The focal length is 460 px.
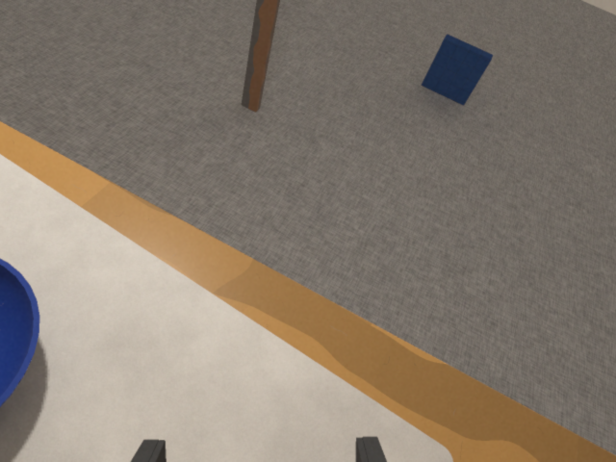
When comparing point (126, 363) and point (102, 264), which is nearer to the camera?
point (126, 363)

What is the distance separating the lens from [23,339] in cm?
24.6

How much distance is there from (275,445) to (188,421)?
0.168 ft

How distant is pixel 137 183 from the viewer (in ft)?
4.989

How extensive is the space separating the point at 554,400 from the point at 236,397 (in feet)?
4.689

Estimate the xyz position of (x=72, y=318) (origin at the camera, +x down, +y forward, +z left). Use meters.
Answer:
(0.053, 0.276, 0.142)

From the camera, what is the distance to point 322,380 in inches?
11.39

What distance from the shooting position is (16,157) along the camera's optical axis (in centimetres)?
33.9

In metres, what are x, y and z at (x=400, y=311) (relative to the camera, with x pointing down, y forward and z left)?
(0.255, 1.456, -0.295)

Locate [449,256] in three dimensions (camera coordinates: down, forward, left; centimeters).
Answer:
(9.2, 165.2, -51.1)

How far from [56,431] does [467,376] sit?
0.830 ft

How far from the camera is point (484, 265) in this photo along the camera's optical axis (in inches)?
65.59

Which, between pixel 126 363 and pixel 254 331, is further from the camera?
pixel 254 331

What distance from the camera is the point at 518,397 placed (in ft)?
4.486

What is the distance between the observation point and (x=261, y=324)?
0.303m

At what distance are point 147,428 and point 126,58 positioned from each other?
1976mm

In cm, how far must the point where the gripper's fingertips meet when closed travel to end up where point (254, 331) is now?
15.1

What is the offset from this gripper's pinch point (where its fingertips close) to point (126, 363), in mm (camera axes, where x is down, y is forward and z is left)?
(4, 118, 91)

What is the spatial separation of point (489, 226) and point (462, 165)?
341mm

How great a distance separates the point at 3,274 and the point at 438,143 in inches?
78.62

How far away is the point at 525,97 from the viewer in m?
2.509

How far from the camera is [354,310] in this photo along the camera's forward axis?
141.8 cm
